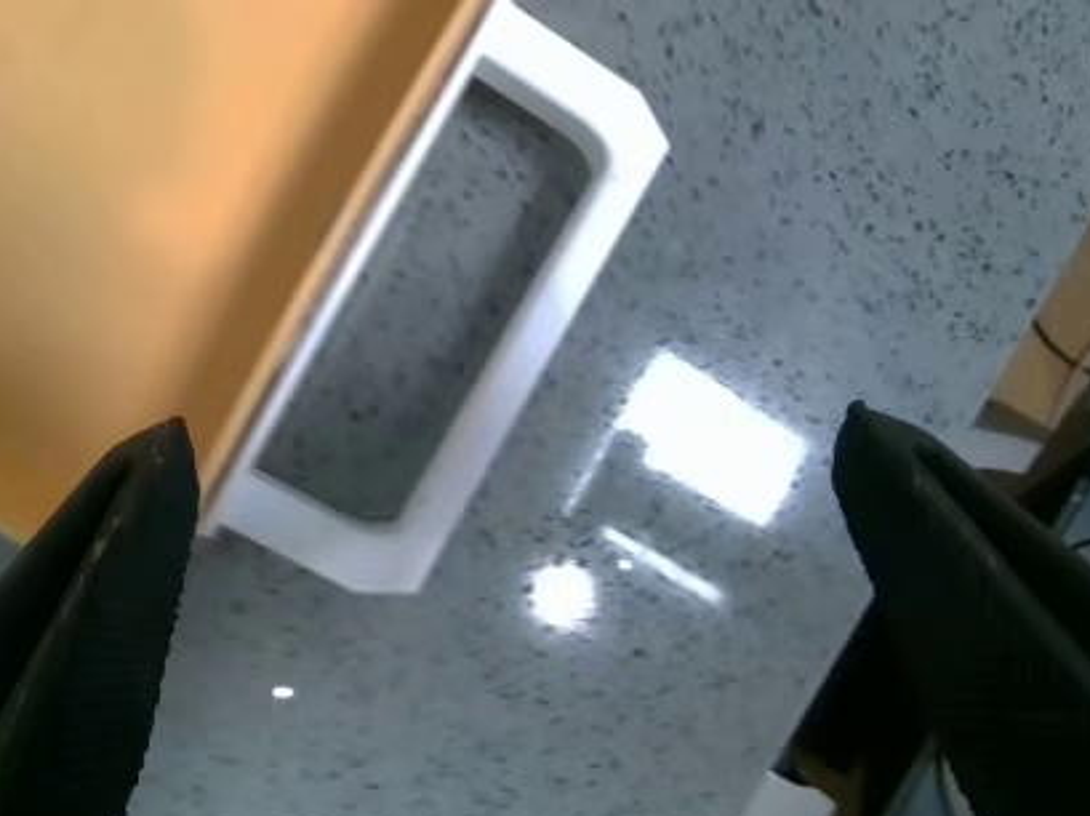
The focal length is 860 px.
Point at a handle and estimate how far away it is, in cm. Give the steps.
Pixel: (377, 558)
Edges: (302, 564), (587, 60)
Size in pixels = sqrt((587 - 302)**2 + (564 - 60)**2) = 579 px
Real size ~ 14.4 cm
Distance = focal length * real size / size in pixels = 860 * 14.4 / 579 = 21.4 cm
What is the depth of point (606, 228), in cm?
22.0
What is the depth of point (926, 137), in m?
0.258
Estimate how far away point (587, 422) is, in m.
0.256
